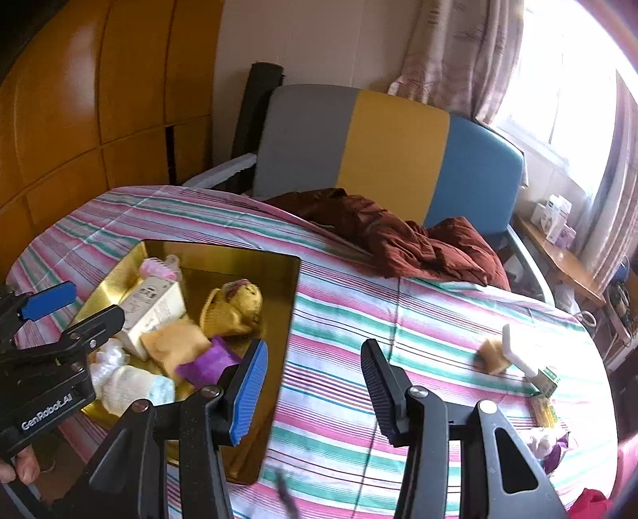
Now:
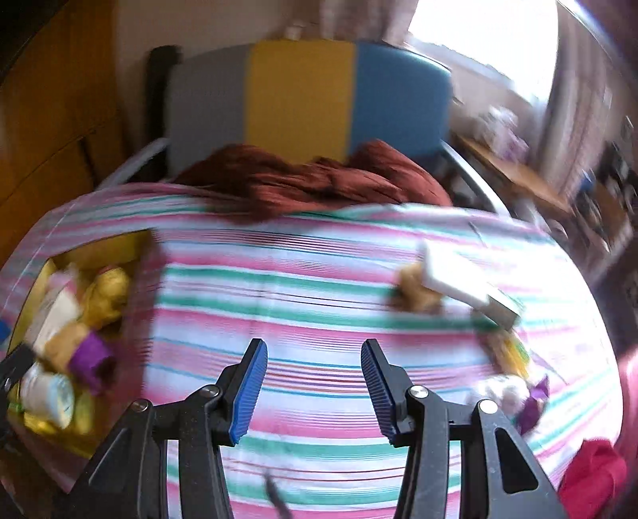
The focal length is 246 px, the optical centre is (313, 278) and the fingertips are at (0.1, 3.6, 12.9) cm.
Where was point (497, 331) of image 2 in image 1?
[539, 396]
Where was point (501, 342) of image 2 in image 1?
[540, 404]
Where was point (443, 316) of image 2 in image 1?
[506, 380]
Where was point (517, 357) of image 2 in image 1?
[550, 417]
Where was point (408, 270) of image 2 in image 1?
[492, 342]
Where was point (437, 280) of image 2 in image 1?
[511, 352]
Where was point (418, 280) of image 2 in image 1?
[500, 351]
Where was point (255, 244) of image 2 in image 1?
[378, 296]
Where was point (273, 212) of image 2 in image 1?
[395, 272]
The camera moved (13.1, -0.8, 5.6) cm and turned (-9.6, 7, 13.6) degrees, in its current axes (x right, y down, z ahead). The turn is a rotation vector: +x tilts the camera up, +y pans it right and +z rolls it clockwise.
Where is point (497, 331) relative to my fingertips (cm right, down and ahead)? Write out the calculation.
Match in image 1: (539, 396)
Lens distortion: too large to triangulate
Depth by eye ≈ 23.9 cm
Right of the camera ≈ 23.2 cm
Down from the camera ≈ 6.6 cm
Offset = (right, down, depth) − fingertips = (23.2, 6.6, 23.9) − (0.1, 3.6, 12.9) = (23.1, 3.0, 11.0) cm
Is that point where the fingertips would close? no
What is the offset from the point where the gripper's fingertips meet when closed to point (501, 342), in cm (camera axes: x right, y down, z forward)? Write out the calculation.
Match in image 1: (540, 404)
Lens distortion: too large to triangulate
Depth by eye ≈ 22.7 cm
Right of the camera ≈ 23.0 cm
Down from the camera ≈ 7.8 cm
Offset = (right, down, depth) − fingertips = (23.0, 7.8, 22.7) − (0.1, 3.6, 12.9) = (22.9, 4.2, 9.8) cm
Is that point where the fingertips would close? no
